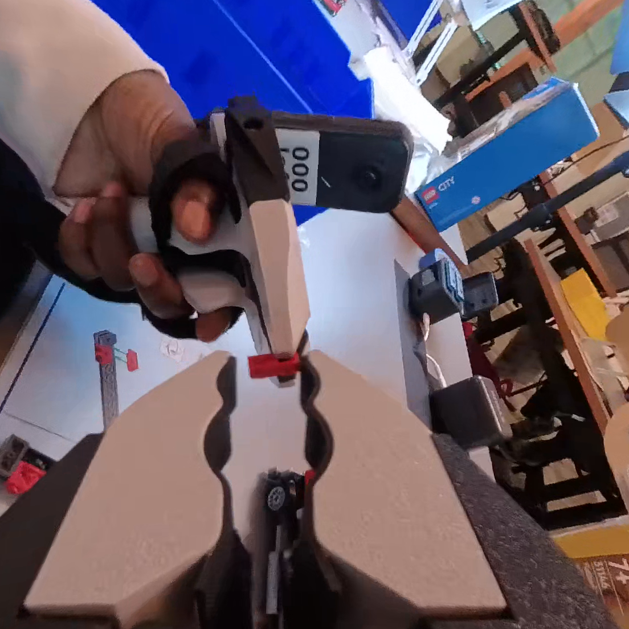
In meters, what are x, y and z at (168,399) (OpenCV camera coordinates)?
(-0.034, 0.020, 0.100)

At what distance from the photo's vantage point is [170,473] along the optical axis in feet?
0.26

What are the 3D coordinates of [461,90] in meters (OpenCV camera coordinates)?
(1.159, -1.754, 4.237)

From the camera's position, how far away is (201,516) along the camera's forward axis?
2.78 inches

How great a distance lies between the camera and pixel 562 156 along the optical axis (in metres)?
0.69

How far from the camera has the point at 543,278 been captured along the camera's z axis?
6.592 ft

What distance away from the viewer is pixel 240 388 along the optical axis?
0.31 meters

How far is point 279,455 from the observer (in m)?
0.30

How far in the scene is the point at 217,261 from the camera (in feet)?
0.61

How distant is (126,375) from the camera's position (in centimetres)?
24.3

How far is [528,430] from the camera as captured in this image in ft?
7.15

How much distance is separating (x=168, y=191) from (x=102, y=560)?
0.14 m

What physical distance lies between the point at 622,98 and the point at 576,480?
1.06 meters

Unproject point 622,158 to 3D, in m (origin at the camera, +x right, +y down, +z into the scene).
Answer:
(0.480, -0.232, 0.827)
